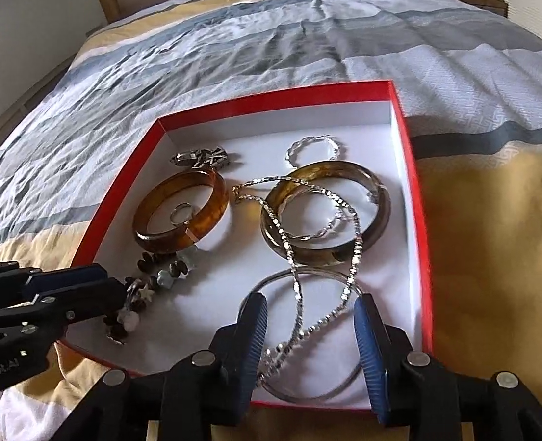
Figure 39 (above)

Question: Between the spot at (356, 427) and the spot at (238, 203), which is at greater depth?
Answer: The spot at (238, 203)

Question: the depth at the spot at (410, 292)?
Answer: ~130 mm

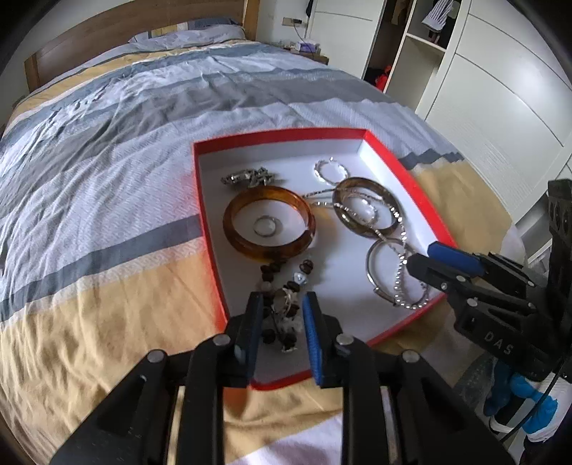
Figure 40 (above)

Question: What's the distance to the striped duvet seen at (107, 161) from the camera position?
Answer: ~206 mm

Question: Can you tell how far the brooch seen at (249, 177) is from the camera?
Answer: ~196 mm

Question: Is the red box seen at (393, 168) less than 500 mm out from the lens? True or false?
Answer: True

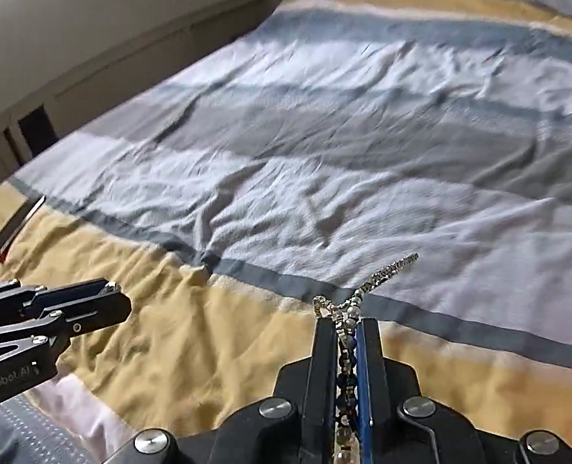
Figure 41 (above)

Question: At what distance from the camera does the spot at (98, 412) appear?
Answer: ~295 mm

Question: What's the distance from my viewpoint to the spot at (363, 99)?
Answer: ~640 mm

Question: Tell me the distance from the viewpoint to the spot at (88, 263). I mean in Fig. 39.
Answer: ~178 mm

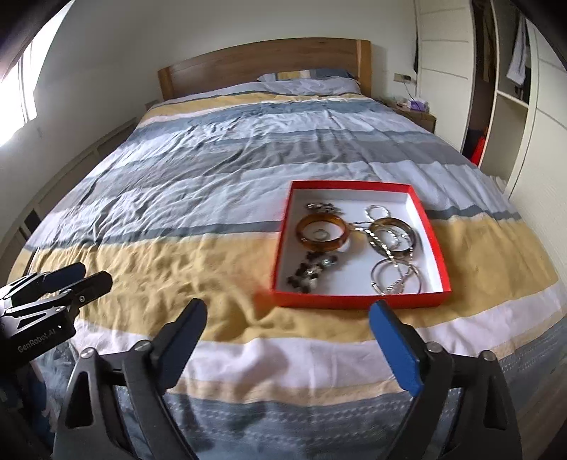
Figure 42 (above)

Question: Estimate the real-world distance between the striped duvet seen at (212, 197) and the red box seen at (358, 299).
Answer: ~327 mm

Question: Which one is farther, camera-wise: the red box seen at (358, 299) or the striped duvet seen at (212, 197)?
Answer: The striped duvet

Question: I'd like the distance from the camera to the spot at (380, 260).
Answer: ~267 mm

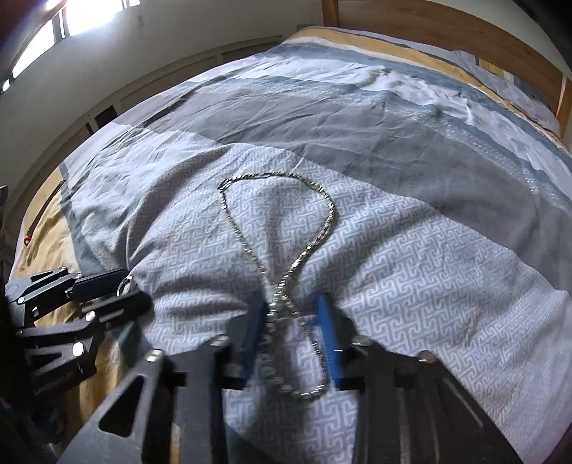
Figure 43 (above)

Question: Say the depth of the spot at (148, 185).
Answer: ~170 mm

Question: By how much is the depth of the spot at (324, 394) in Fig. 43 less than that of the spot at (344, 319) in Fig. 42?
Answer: 136 mm

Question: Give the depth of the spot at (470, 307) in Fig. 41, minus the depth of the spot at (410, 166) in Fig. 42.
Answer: -124 mm

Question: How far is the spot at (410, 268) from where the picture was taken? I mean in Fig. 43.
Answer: ~111 mm

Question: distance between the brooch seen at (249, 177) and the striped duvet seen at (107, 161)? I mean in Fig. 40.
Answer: ~204 mm

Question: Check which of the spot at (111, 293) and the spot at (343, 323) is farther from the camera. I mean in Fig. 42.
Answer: The spot at (111, 293)

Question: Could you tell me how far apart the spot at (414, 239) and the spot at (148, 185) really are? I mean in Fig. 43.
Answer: ~222 mm

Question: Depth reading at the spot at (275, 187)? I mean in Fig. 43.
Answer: ~156 mm

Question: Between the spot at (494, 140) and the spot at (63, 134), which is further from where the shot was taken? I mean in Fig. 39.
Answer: The spot at (63, 134)

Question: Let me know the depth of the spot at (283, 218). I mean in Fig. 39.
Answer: ~184 mm

